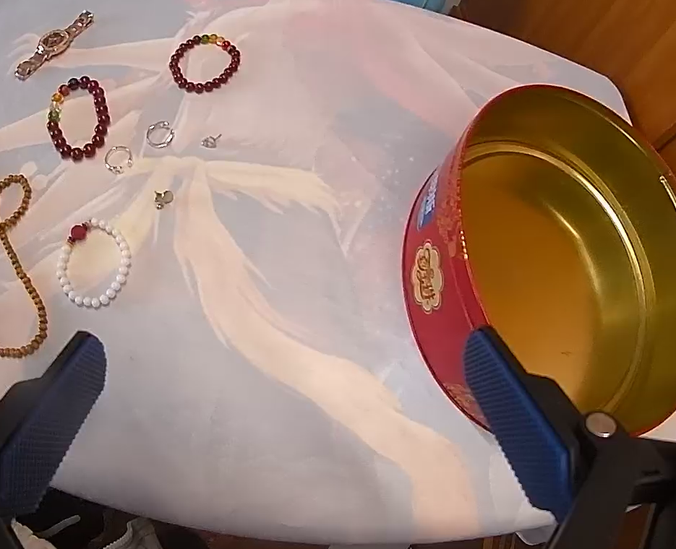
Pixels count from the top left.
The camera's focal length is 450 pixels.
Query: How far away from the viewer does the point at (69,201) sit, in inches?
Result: about 10.7 inches
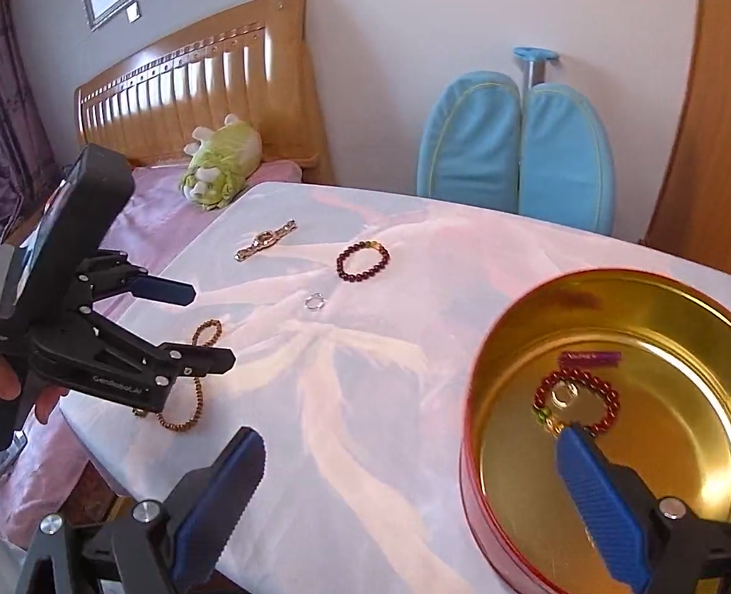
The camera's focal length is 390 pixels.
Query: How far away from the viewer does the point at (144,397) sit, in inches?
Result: about 6.7 inches
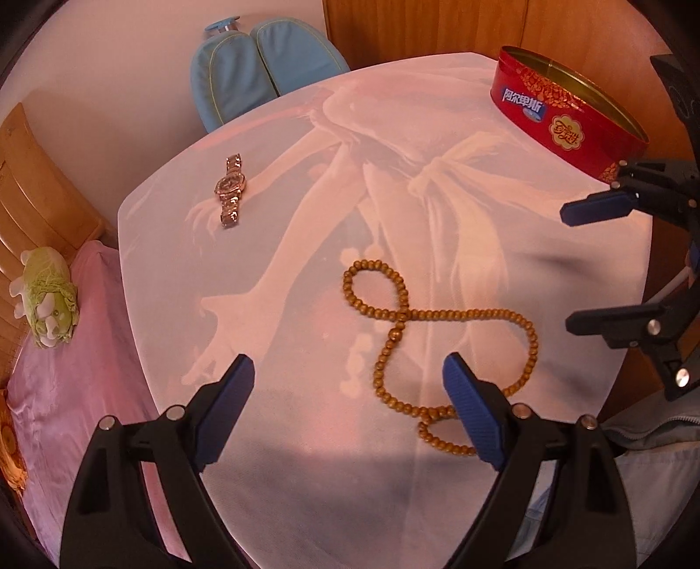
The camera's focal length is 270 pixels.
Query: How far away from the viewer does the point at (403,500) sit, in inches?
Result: about 4.4 inches
